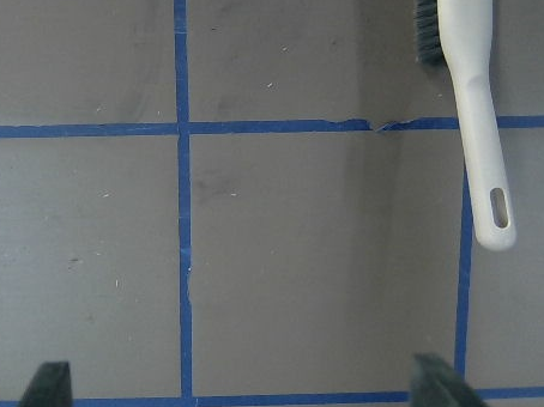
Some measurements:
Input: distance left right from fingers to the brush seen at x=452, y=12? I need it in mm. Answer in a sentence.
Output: Taken left-right from the claw, the brush seen at x=452, y=12 is located 165 millimetres to the right.
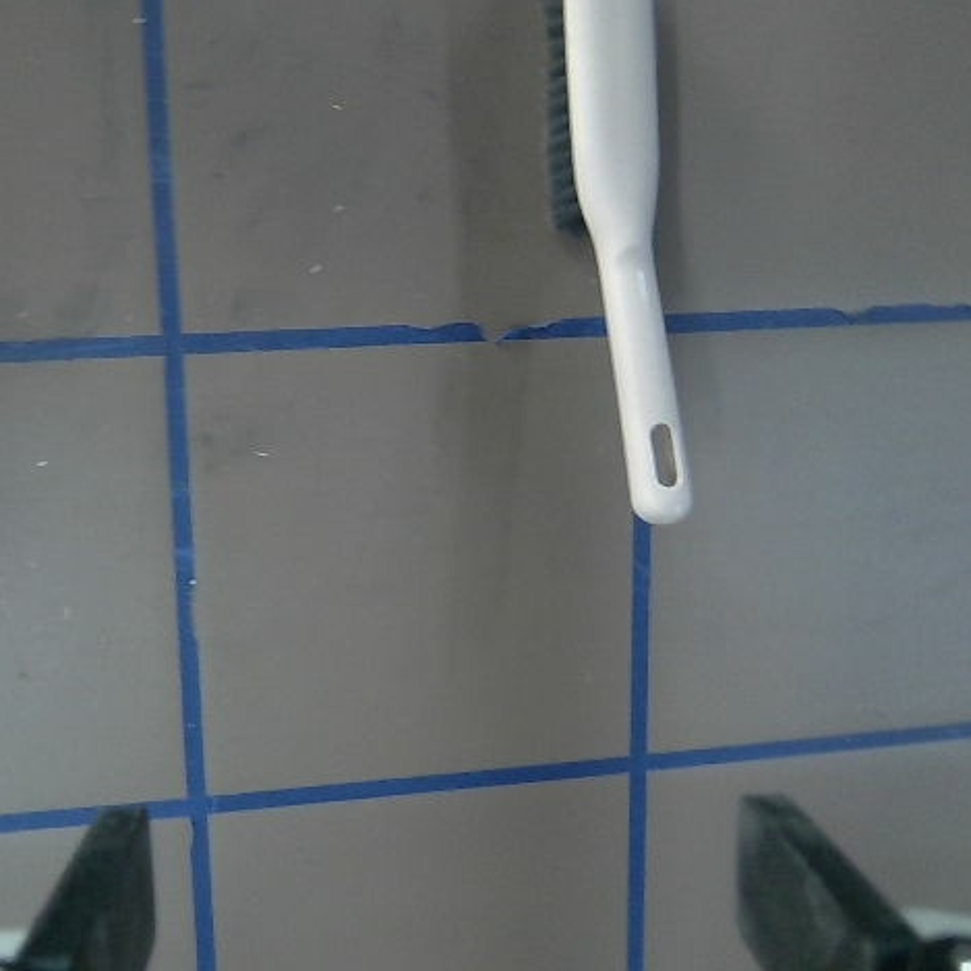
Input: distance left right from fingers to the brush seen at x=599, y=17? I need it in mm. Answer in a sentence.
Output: Taken left-right from the claw, the brush seen at x=599, y=17 is located 84 millimetres to the right.
